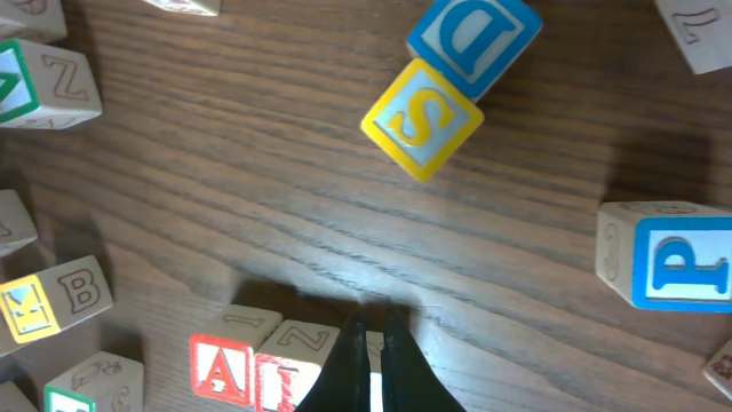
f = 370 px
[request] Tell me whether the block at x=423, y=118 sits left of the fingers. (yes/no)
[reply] No
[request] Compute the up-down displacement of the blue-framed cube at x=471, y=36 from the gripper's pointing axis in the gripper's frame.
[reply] Up: 7.1 cm
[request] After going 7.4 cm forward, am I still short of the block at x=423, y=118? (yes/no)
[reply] No
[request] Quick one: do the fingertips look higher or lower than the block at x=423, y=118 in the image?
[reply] Lower
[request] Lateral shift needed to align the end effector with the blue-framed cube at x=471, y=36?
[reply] Right: 3.3 cm
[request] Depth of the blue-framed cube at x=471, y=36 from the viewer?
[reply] 11.4 cm
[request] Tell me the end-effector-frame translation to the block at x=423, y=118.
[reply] Right: 2.0 cm, up: 4.6 cm, forward: 5.0 cm
